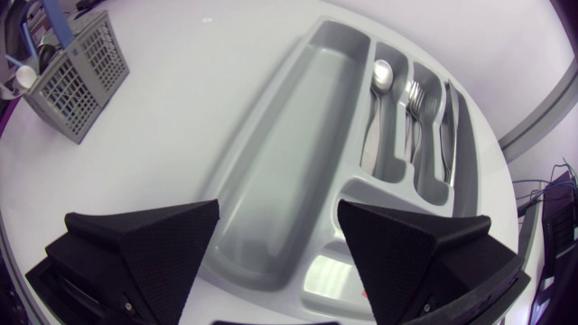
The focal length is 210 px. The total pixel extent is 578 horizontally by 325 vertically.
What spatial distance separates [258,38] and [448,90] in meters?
0.329

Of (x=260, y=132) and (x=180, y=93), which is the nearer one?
(x=260, y=132)

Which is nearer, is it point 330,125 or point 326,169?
point 326,169

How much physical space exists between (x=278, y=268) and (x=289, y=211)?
52 millimetres

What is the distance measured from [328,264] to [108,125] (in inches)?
11.89

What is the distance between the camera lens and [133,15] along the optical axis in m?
0.348

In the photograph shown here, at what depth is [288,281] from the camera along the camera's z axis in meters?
0.124

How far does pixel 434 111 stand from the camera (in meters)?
0.233

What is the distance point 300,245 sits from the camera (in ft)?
0.477

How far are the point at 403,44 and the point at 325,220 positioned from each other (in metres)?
0.473

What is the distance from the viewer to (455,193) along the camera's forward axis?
0.190 meters

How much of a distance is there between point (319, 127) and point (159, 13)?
466 millimetres

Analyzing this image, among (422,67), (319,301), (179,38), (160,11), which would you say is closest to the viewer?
(319,301)

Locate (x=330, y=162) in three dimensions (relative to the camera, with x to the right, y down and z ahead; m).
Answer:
(0.046, 0.009, 0.184)

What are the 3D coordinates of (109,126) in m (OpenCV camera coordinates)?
(-0.223, -0.033, 0.197)

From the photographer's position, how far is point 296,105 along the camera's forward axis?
9.36 inches

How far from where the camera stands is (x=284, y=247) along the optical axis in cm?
16.3

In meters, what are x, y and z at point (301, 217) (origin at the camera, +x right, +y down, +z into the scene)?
(0.018, 0.057, 0.174)

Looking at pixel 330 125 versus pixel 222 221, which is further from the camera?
pixel 330 125

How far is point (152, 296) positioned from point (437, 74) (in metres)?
0.390

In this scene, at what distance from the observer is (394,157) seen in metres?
0.193

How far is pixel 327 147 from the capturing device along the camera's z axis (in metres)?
0.211

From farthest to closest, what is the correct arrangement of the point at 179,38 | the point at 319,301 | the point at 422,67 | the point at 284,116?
the point at 179,38 → the point at 422,67 → the point at 284,116 → the point at 319,301
